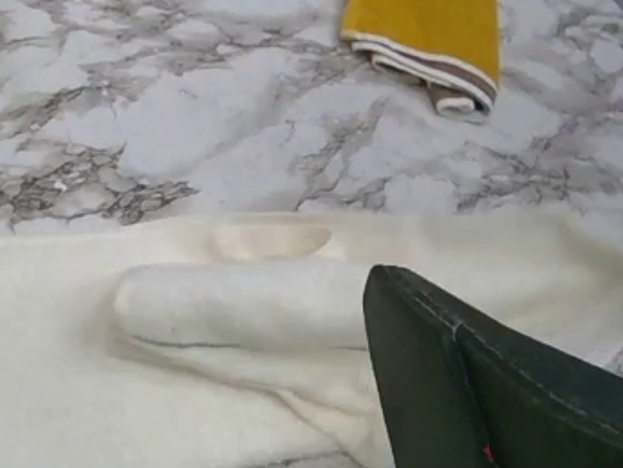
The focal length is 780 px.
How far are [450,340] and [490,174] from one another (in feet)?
1.788

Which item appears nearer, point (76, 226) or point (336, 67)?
point (76, 226)

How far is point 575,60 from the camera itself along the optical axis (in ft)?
2.542

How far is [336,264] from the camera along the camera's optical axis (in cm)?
43.6

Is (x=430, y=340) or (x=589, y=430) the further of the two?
(x=430, y=340)

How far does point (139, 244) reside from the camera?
0.473 m

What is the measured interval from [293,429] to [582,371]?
372mm

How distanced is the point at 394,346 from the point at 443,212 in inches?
18.58

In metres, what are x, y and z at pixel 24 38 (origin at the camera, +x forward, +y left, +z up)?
(0.516, 0.200, 0.136)

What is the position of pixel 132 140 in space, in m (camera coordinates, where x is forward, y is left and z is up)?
(0.513, 0.120, 0.063)

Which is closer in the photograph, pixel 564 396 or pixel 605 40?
pixel 564 396

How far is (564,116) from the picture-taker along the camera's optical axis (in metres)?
0.722

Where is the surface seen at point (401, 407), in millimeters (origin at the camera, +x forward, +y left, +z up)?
(135, -14, -28)

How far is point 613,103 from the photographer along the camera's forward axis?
762mm

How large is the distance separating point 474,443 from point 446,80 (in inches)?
22.06

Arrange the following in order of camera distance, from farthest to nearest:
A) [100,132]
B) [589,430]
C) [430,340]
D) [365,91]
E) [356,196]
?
[365,91], [356,196], [100,132], [430,340], [589,430]

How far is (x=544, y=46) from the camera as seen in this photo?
0.770 meters

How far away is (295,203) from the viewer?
544 millimetres

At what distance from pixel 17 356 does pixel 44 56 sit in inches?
8.66

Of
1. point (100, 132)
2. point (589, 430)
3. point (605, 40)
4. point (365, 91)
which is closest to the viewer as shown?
point (589, 430)

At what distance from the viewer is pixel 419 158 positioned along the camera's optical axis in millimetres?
618

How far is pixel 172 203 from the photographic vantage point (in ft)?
1.644

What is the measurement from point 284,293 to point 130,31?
261 millimetres
